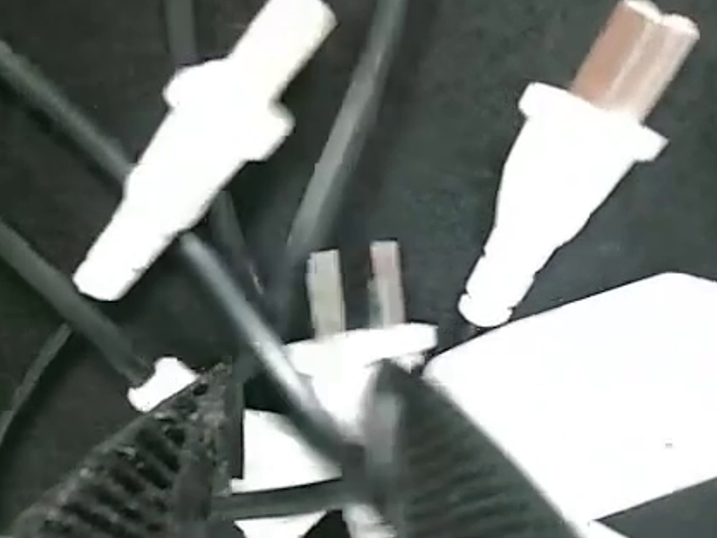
(1) At what distance from the camera does the two-prong plug at [346, 349] appear (mm)? Format: JSON
Solution: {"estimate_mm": 135}
(2) What depth would a depth sensor at the camera report for pixel [683, 217] (mm)? Format: JSON
Solution: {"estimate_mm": 136}
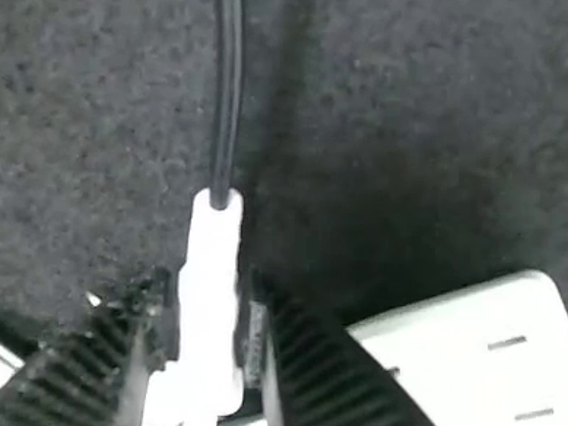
(3) At what distance from the camera does the small white plug at [215, 229] appear (mm)? Format: JSON
Solution: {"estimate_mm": 115}
(4) What depth would a depth sensor at the camera report for pixel [50, 91] (mm)? Format: JSON
Solution: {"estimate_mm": 106}
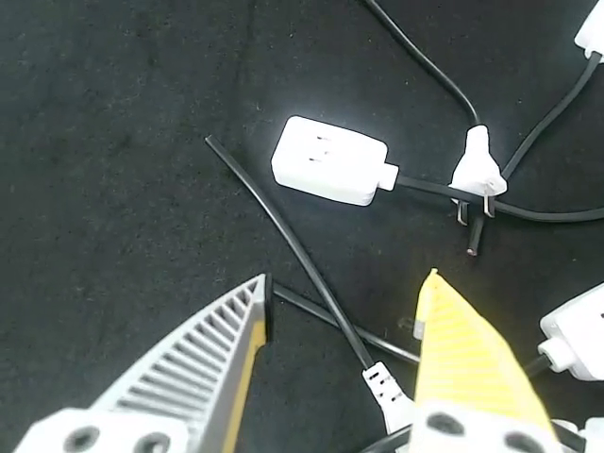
(5) At what distance from the camera does pixel [371, 327] appear (mm)? Format: JSON
Solution: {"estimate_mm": 187}
(6) What depth would a depth sensor at the camera report for the loose plug at [477, 170] (mm)? Format: JSON
Solution: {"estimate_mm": 195}
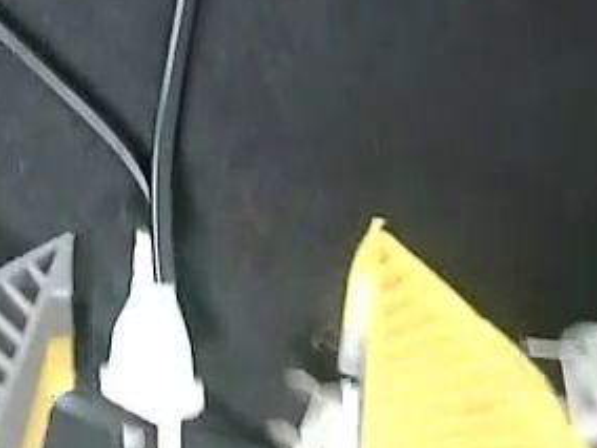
(7) At what distance from the camera does the white two-prong plug at [148, 356] appear (mm)? Format: JSON
Solution: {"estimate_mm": 210}
(8) What depth would a depth sensor at the camera report for pixel [387, 348] (mm)? Format: JSON
Solution: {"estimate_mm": 112}
